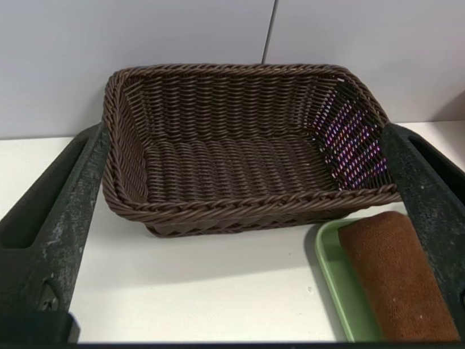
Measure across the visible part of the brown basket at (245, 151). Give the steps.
Actual size ≈ 18.7 cm
Opposite edges: (243, 65), (253, 228)
Apparent size = √((253 − 243)² + (228 − 65)²) = 163 px
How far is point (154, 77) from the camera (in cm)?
41.8
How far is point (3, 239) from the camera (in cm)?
7.3
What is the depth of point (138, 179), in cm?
40.2
